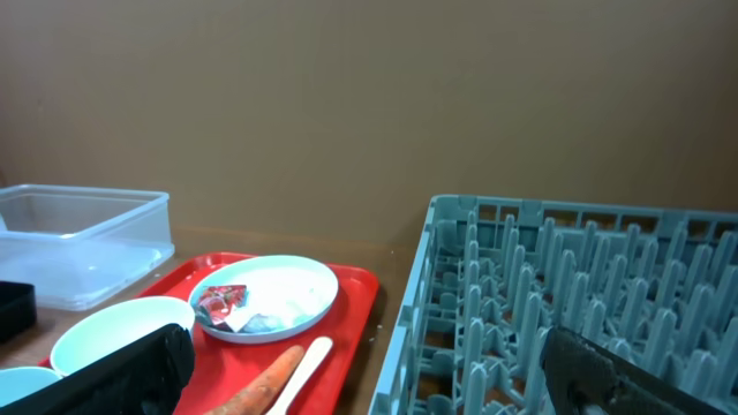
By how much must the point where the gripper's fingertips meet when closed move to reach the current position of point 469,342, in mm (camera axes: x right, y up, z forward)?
(85, -76, 209)

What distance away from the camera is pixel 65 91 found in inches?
27.52

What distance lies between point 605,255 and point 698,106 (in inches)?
9.17

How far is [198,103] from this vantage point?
2.123 feet

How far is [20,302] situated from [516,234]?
59.4 centimetres

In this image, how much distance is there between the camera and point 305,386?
13.74 inches

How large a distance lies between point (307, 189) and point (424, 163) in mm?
209

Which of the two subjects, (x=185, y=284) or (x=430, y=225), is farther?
(x=185, y=284)

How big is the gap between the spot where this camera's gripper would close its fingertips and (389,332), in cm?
35.6

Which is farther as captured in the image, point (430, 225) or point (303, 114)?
point (303, 114)

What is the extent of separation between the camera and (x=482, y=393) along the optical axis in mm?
255

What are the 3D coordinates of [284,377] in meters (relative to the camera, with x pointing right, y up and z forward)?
(-0.075, -0.158, 0.345)

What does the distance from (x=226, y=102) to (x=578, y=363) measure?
65.8cm

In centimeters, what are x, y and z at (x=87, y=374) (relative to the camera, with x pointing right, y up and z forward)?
(-4.9, -2.9, 6.5)

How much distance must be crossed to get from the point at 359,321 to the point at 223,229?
39.8 centimetres

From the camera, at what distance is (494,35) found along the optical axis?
513mm

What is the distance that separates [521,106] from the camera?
536 millimetres

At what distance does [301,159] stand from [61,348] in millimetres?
404

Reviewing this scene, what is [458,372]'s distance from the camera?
0.357 meters

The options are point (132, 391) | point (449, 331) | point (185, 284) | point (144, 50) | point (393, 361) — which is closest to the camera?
point (132, 391)

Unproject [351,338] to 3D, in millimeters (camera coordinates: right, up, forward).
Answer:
(-16, -147, 417)

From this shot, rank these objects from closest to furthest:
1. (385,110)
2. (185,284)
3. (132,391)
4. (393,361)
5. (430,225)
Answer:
(132,391) < (393,361) < (430,225) < (185,284) < (385,110)

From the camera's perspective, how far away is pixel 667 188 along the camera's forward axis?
52.9 centimetres

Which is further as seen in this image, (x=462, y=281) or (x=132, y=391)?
(x=462, y=281)

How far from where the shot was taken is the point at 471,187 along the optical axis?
59.1 cm

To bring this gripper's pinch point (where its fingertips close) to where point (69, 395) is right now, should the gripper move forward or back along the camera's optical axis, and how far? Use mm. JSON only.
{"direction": "back", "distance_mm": 36}

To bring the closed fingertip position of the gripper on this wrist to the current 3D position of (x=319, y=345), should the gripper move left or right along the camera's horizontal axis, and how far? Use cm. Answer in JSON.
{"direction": "left", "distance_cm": 4.8}
